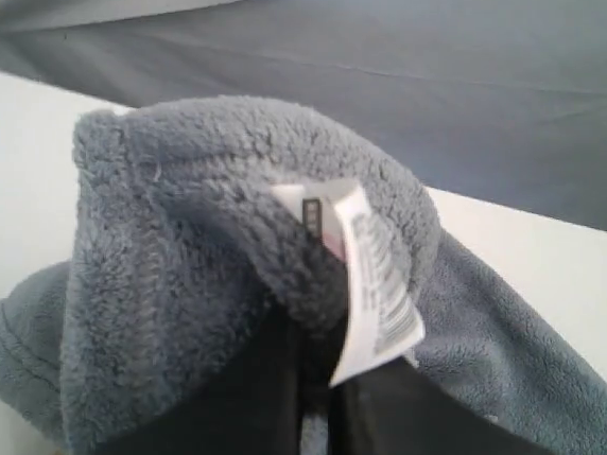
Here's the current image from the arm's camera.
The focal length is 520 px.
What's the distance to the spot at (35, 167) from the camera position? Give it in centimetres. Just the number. 43.7
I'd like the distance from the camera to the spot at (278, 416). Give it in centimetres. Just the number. 6.7
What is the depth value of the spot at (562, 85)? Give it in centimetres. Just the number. 62.7
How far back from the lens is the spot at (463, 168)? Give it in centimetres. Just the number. 81.2
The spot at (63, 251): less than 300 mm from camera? nope
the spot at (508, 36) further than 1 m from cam nope
